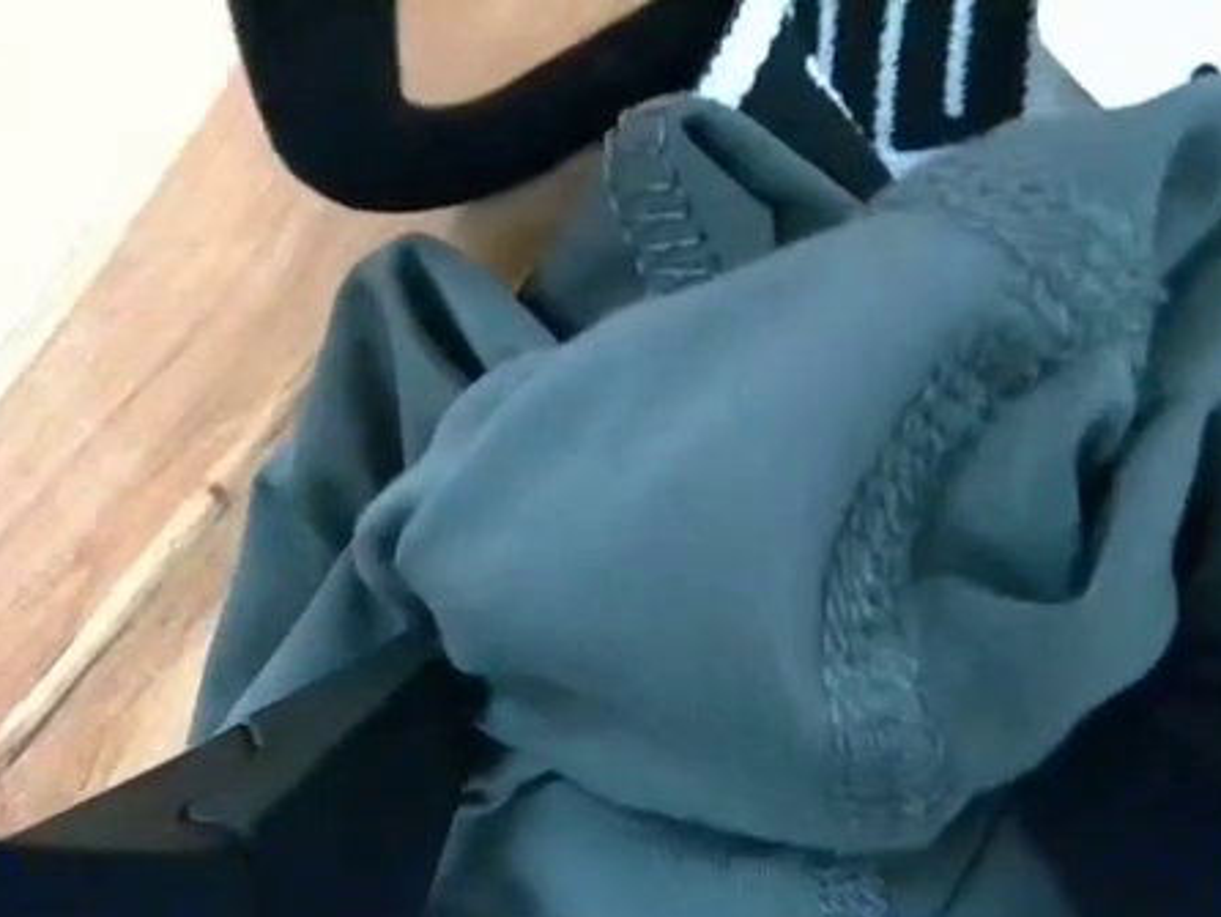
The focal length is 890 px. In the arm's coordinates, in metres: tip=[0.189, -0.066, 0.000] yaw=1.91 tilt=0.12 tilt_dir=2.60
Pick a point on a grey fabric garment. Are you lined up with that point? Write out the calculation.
Grey fabric garment: at (1047, 422)
Going straight down, the gripper lands at: (732, 656)
Error right in the picture ≈ 0.018 m
Error up in the picture ≈ 0.035 m
Picture right, in the arm's axes = (cos(yaw), sin(yaw)) = (cos(1.91), sin(1.91)) = (-0.333, 0.943)
Picture up, in the arm's axes = (-sin(yaw), cos(yaw)) = (-0.943, -0.333)
Move = error right × picture right + error up × picture up = 0.018 × (-0.333, 0.943) + 0.035 × (-0.943, -0.333) = (-0.039, 0.005) m
Goal = tip + move = (0.189, -0.066) + (-0.039, 0.005) = (0.150, -0.061) m
Length of the move = √((-0.039)² + 0.005²) = 0.039 m
Lined up (within 0.02 m)? 0.039 ≥ 0.02, so no
